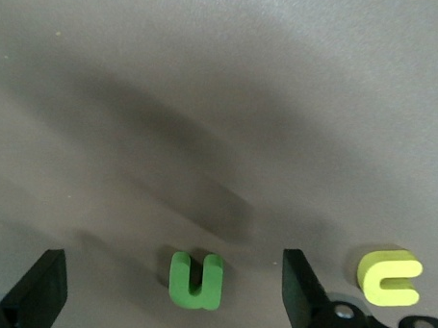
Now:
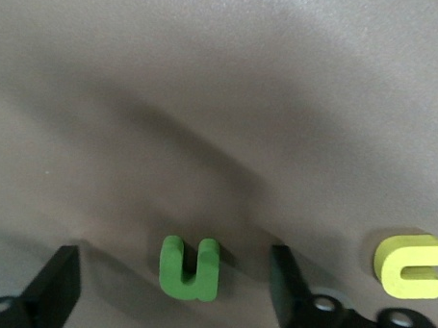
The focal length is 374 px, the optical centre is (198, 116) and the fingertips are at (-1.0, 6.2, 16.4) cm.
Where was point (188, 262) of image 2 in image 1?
[194, 275]
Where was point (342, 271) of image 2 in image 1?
[329, 281]
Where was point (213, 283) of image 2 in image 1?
[216, 294]
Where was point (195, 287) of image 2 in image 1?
[201, 297]
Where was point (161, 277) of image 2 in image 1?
[170, 287]
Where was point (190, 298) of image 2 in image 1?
[196, 307]
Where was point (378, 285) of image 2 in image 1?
[361, 294]
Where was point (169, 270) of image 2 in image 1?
[178, 282]
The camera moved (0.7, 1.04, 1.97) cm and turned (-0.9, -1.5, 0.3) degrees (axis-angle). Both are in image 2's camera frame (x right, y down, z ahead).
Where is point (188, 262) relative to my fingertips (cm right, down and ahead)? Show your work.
Match in image 1: (194, 275)
Lens distortion: small
Without the rotation = (194, 275) rotated by (0.9, 1.5, -0.3) degrees = (205, 268)
Parallax in x = 205 - 188 = 17 px
Pixels from centre = 205 - 198 = 7 px
Depth = (focal length * move right - pixels from centre * move ahead) / parallax = (374 * 0.7 - 7 * 1.97) / 17 = (261.8 - 13.79) / 17 = 248.01 / 17 = 14.6 cm
Right of the camera = (x - centre x) * depth / focal length = (188 - 198) * 14.6 / 374 = -0.4 cm
Down from the camera = (y - centre y) * depth / focal length = (262 - 116) * 14.6 / 374 = 5.7 cm
From the fingertips = (right, down, depth) - fingertips = (-0.4, 5.7, 14.6) - (-1.0, 6.2, 16.4) = (0.6, -0.5, -1.8) cm
Would the fingertips close on that exact spot? yes
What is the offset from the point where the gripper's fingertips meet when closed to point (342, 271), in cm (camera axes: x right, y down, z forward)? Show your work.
Match in image 1: (329, 281)
Lens distortion: small
Without the rotation = (329, 281) rotated by (0.9, 1.5, -0.3) degrees = (340, 275)
Parallax in y = 275 - 271 = 4 px, too small to triangulate
Depth: about 14.7 cm
Right of the camera = (x - centre x) * depth / focal length = (342 - 198) * 14.7 / 374 = 5.7 cm
Down from the camera = (y - centre y) * depth / focal length = (271 - 116) * 14.7 / 374 = 6.1 cm
From the fingertips = (right, down, depth) - fingertips = (5.7, 6.1, 14.7) - (-1.0, 6.2, 16.4) = (6.7, -0.1, -1.7) cm
Would the fingertips close on that exact spot? no
